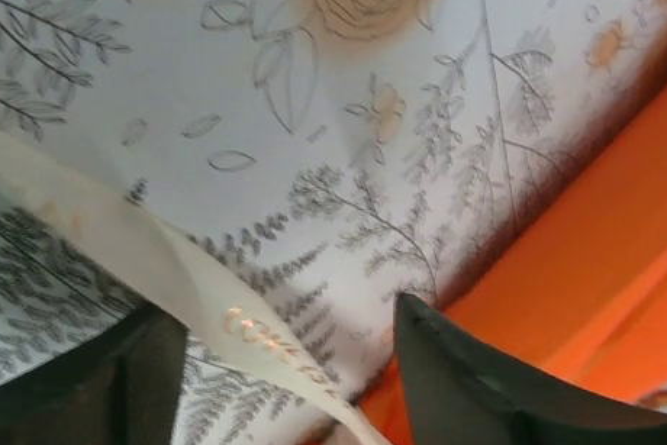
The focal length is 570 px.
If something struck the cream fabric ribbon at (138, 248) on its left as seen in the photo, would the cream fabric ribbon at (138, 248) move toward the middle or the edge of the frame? The middle
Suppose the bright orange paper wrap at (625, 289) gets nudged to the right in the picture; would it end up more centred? No
